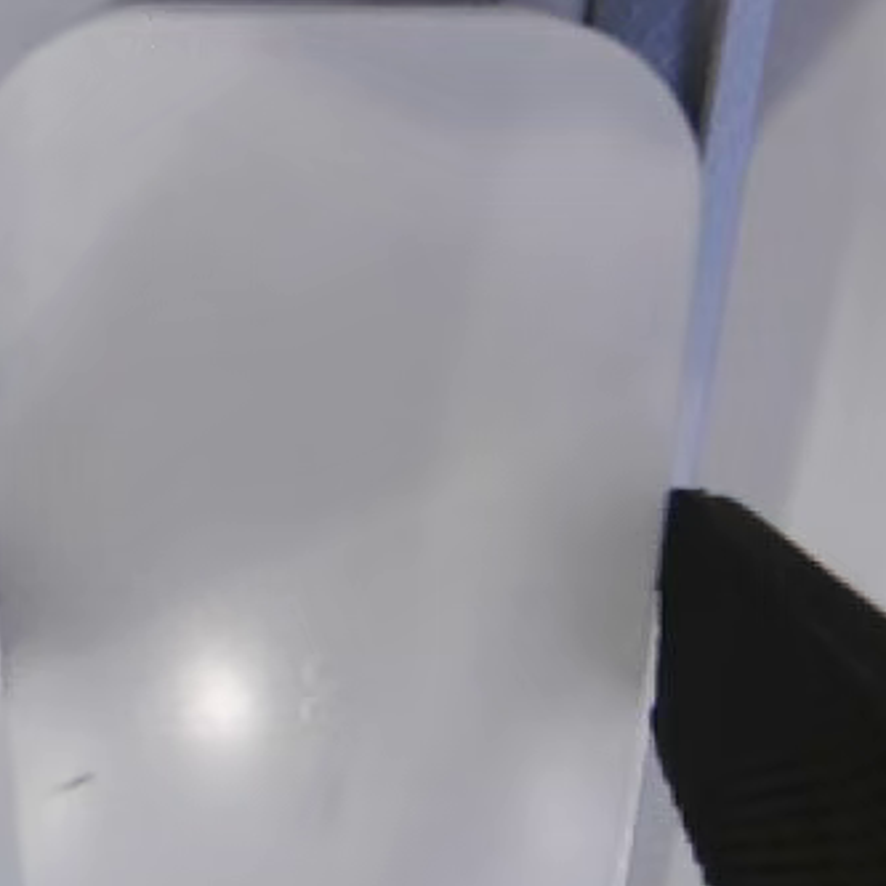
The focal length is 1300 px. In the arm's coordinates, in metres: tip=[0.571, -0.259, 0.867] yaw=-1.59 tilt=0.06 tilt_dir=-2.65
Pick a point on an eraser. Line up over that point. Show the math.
Eraser: pixel (323, 307)
Spot straight below the gripper: (286, 545)
Gap right in the image ~ 0.004 m
Gap up in the image ~ 0.024 m
Image right, in the arm's axes = (cos(yaw), sin(yaw)) = (cos(-1.59), sin(-1.59)) = (-0.019, -1.000)
Image up, in the arm's axes = (-sin(yaw), cos(yaw)) = (1.000, -0.019)
Move = gap right * image right + gap up * image up = 0.004 * (-0.019, -1.000) + 0.024 * (1.000, -0.019) = (0.024, -0.004) m
New position = tip + move = (0.571, -0.259) + (0.024, -0.004) = (0.595, -0.263) m
Length of the move = sqrt(0.024**2 + (-0.004)**2) = 0.024 m
Lined up to begin with (within 0.02 m)? 0.024 >= 0.02, so no
